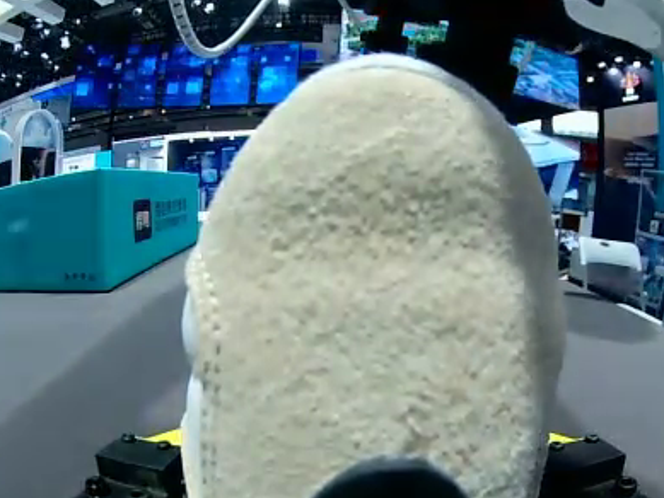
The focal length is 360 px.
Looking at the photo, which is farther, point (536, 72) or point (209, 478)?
point (536, 72)

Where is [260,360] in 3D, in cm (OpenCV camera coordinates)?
(-1.1, 1.6, 5.0)

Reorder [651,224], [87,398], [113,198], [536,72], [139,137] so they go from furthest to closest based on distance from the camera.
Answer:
[139,137] → [536,72] → [651,224] → [113,198] → [87,398]

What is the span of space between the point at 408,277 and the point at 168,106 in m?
6.202

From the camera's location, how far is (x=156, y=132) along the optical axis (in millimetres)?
5147

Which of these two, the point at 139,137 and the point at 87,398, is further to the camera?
the point at 139,137

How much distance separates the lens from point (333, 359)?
0.049 meters

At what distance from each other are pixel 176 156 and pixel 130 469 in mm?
5939

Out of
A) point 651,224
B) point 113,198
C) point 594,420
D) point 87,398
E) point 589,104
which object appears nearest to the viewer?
point 594,420

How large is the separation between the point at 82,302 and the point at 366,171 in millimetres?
391

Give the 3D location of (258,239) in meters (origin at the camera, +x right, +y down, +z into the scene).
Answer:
(-0.011, -0.002, 0.055)

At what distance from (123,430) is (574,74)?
3240 mm

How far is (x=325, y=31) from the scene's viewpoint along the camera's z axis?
5.209 meters

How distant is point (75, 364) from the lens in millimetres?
194

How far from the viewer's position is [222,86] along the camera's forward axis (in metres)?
5.204

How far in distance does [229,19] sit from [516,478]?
6.165 meters

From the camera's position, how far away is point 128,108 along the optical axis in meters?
4.994

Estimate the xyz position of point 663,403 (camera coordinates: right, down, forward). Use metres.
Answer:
(0.200, 0.088, 0.134)

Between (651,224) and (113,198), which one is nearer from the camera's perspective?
(113,198)

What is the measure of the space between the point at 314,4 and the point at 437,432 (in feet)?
20.869

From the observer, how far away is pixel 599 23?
0.986 ft

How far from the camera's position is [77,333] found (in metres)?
0.245

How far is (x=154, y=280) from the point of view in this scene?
41.7cm
